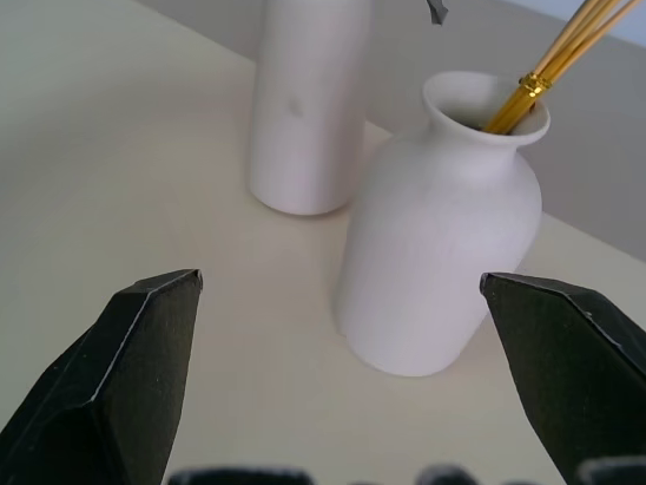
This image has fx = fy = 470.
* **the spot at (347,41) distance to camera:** 10 inches
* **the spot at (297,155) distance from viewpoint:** 11 inches
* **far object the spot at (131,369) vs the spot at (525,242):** the spot at (525,242)
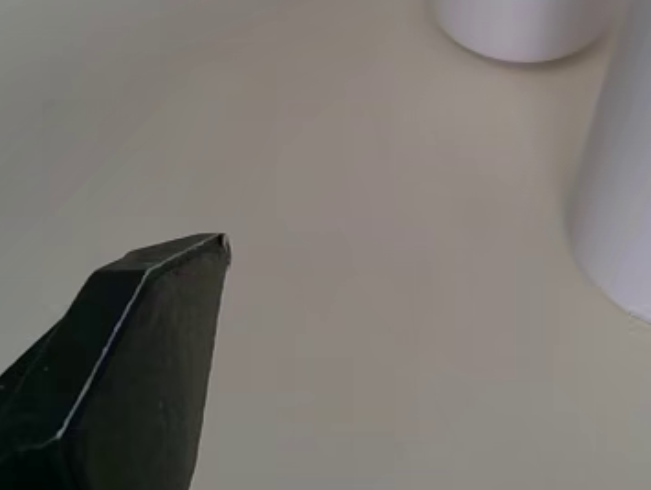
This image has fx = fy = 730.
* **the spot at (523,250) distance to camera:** 10 inches
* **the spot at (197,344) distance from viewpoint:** 4 inches
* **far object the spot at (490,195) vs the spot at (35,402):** the spot at (490,195)
